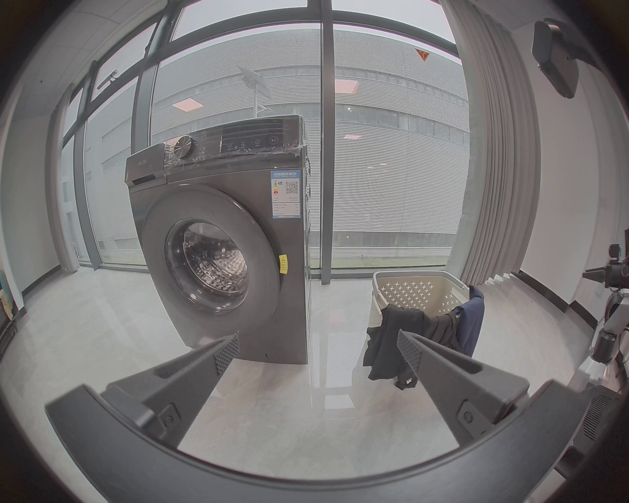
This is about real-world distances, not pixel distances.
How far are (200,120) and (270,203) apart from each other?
1178 mm

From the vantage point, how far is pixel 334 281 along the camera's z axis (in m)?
1.23

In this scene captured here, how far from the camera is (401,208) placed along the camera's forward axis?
1148 mm

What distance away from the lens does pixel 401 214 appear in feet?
3.82

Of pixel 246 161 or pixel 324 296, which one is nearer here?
pixel 246 161

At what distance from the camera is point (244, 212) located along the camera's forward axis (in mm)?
343

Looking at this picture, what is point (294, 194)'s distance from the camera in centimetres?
36.6

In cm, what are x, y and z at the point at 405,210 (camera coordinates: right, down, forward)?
(67.4, -30.9, 115.4)

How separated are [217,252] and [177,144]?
341 millimetres

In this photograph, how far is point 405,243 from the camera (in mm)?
1256

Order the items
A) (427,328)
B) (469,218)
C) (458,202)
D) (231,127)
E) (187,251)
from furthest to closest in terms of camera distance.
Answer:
(458,202) → (469,218) → (187,251) → (427,328) → (231,127)

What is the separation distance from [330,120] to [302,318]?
998 mm

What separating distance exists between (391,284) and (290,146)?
2.076 feet

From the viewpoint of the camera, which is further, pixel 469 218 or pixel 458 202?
pixel 458 202

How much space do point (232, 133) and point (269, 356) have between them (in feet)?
2.39

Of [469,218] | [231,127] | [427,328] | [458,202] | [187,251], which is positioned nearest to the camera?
[231,127]

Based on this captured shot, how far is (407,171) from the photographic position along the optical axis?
1.05m

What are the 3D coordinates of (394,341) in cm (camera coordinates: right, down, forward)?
(23.5, 26.1, 43.3)

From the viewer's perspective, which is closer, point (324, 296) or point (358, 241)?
point (324, 296)

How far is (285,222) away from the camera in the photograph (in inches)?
15.40

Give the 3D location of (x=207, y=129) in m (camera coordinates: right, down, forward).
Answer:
(-0.254, -0.290, 0.310)

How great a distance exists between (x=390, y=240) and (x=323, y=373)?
103.1 centimetres

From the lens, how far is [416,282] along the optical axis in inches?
26.68
